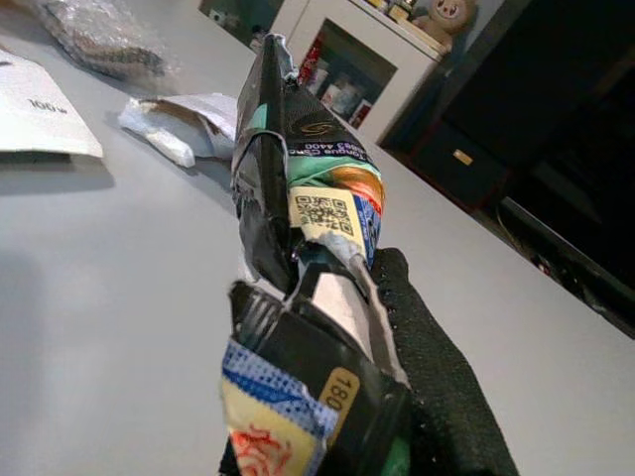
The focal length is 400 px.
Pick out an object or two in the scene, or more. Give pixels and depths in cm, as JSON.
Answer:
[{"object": "dark crumpled snack wrapper", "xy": [299, 178], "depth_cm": 7.9}]

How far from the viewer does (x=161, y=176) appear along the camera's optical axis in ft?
0.96

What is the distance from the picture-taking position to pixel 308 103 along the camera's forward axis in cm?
10.8

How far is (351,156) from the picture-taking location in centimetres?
9.1

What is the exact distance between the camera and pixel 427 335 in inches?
2.55

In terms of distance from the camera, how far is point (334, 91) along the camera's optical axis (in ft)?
3.69

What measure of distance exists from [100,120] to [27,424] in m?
0.24

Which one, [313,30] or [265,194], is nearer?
[265,194]

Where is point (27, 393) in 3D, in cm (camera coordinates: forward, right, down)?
(14.6, -10.4, 6.0)

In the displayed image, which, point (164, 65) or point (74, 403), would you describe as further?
point (164, 65)

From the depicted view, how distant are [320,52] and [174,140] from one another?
35.46 inches

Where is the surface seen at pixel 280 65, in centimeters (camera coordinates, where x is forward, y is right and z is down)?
(10.7, -0.9, -4.4)

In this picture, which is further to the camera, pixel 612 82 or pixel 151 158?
pixel 612 82

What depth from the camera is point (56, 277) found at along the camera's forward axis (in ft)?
0.61

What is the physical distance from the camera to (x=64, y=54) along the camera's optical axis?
356mm

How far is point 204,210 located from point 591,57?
97.8 cm

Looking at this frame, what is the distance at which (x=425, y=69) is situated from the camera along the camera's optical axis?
970 mm

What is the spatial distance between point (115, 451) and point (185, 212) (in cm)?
16.0
